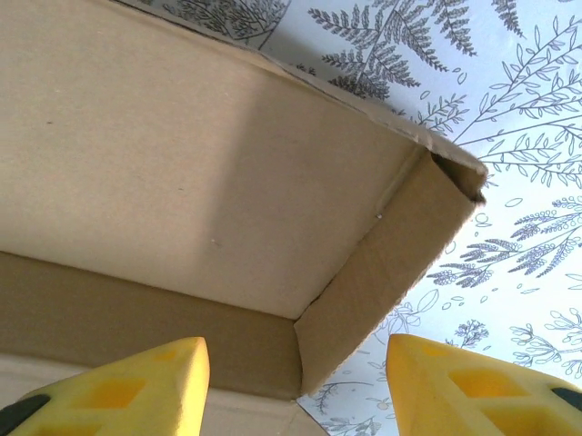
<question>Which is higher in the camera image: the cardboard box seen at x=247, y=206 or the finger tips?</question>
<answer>the cardboard box seen at x=247, y=206</answer>
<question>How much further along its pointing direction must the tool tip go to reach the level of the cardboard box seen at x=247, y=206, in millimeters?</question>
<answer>110 mm</answer>
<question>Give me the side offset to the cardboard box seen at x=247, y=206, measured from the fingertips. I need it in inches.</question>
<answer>1 in left</answer>
